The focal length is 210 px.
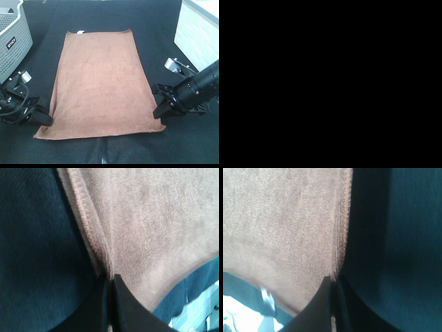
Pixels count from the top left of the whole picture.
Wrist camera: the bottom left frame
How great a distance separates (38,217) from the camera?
117 millimetres
